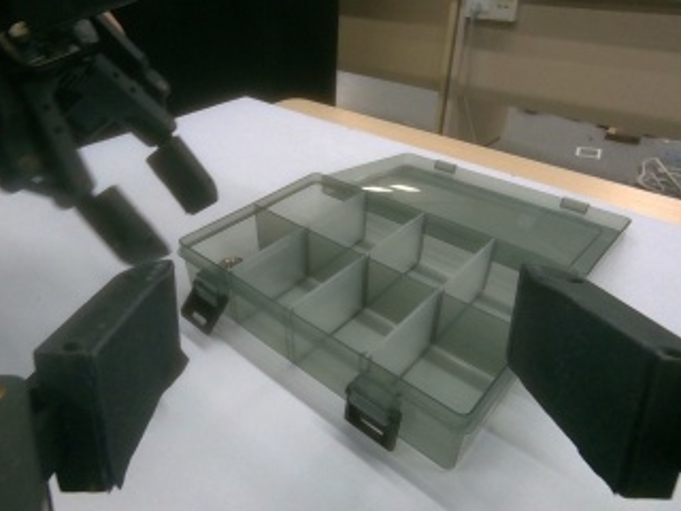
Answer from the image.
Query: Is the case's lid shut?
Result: No, it's open.
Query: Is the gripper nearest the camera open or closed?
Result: It's open.
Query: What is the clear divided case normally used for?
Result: It is used to store and sort small items.
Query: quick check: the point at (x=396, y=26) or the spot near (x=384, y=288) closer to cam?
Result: Closer: the spot near (x=384, y=288)
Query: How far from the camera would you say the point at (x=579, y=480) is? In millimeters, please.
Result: 209 millimeters or so.
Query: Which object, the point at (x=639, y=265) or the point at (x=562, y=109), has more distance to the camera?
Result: The point at (x=562, y=109) is the more distant one.
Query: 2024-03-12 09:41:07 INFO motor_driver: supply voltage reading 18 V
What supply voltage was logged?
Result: 18 V
